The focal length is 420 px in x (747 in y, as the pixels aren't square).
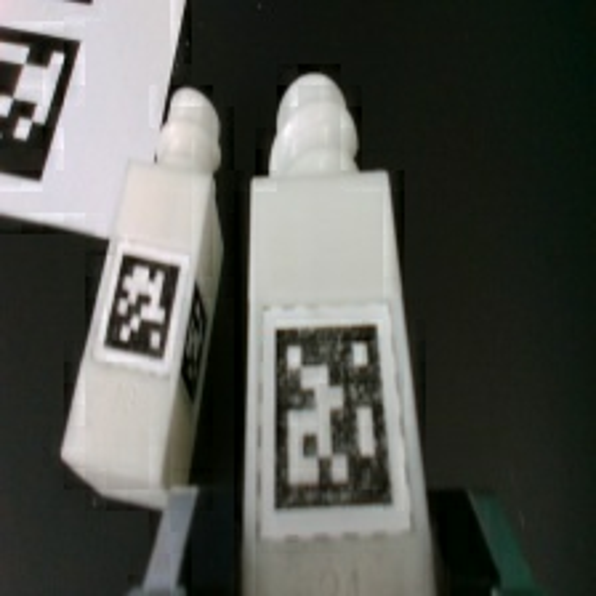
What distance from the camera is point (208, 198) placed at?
0.145 meters

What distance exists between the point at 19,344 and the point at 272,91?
11.7 cm

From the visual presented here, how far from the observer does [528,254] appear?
17.3cm

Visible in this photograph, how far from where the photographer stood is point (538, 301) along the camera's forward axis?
0.168 metres

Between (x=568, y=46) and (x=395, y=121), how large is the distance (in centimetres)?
8.8

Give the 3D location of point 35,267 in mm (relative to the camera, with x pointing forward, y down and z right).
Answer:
(168, -6, -106)

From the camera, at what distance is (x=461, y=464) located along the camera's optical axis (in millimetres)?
151

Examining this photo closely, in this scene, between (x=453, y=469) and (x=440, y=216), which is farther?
(x=440, y=216)

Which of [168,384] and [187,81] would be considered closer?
[168,384]

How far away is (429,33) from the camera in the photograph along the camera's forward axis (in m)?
0.201

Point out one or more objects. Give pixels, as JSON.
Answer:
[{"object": "white leg", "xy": [328, 347]}]

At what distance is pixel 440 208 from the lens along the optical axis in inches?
6.99

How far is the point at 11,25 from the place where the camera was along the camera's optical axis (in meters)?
0.196

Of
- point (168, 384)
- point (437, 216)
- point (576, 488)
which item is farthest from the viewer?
point (437, 216)

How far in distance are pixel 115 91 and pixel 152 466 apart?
112mm

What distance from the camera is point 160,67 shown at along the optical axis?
19.3cm

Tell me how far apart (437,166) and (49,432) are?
16.4 cm

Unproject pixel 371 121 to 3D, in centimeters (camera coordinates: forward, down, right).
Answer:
(18.8, -4.3, 3.1)
